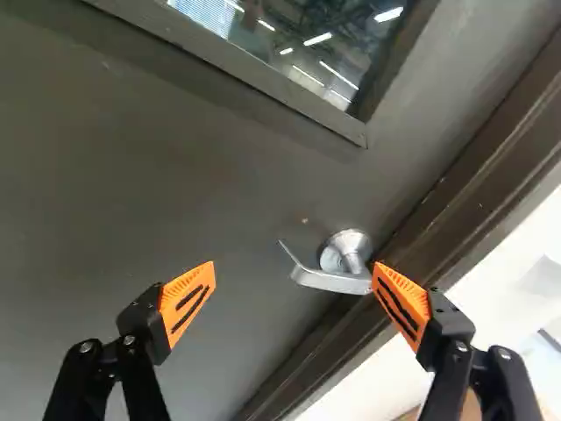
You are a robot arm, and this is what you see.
The point at 259,313 sits 35.7 centimetres from the camera.
From where the picture was taken, the point at 79,350 is about 9.7 centimetres away.
Taking the point at 142,66 as the reference, the silver lever handle at 334,280 is farther away by 9.2 centimetres.
The distance from the silver lever handle at 334,280 to the point at 259,313 is 17.4 centimetres.
The point at 292,374 sits 44.9 centimetres from the camera.
The distance between the lens and the point at 297,142 is 21.5 centimetres.
